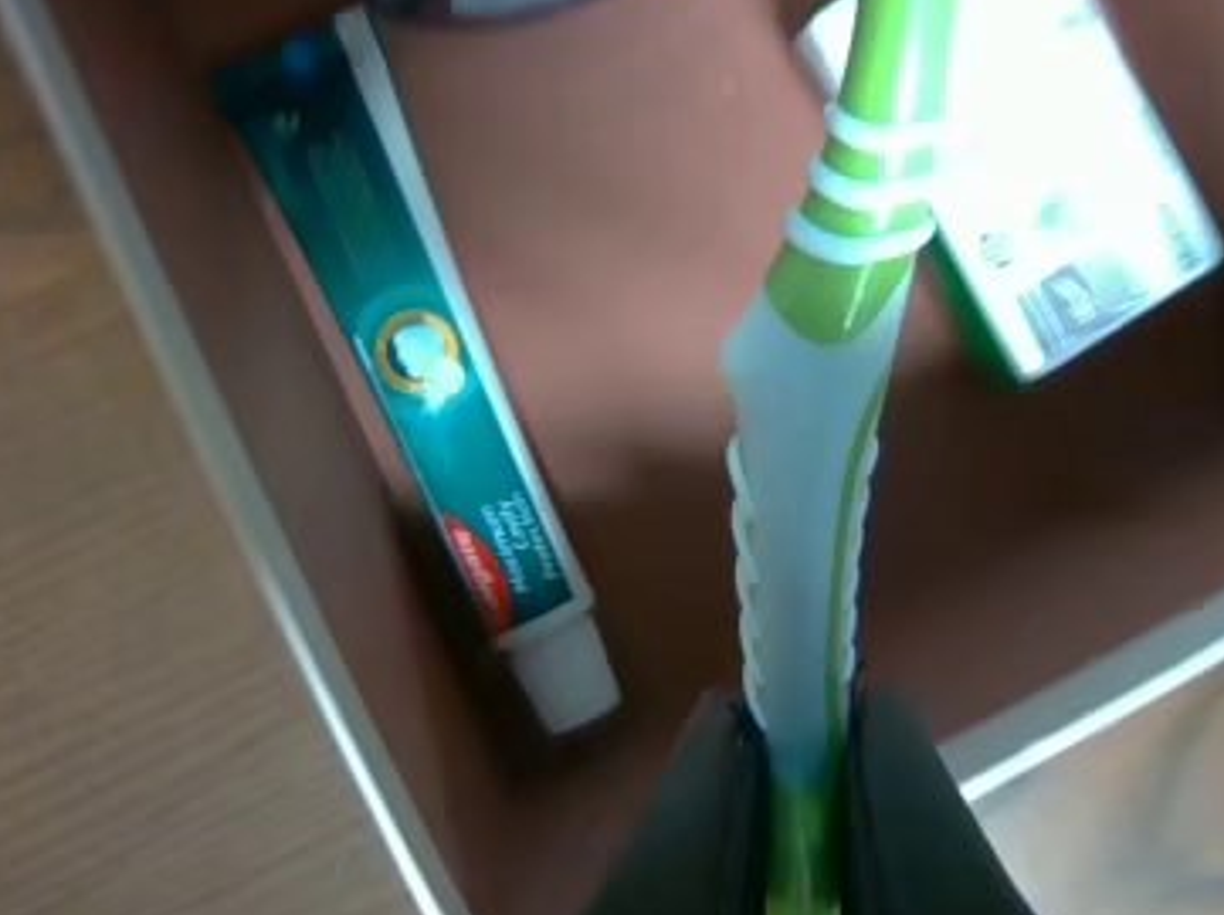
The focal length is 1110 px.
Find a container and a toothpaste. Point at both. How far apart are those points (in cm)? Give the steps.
Container: pixel (1127, 510), depth ~ 24.0 cm
Toothpaste: pixel (306, 96), depth ~ 21.3 cm
Offset in the image plane ~ 18.8 cm
Depth offset = 24.0 - 21.3 = 2.7 cm
Total distance = sqrt(offset in the image plane**2 + depth offset**2) = sqrt(18.8**2 + 2.7**2) = 19.0 cm
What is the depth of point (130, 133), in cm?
14.7
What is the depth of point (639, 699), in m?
0.230
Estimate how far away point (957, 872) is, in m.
0.060
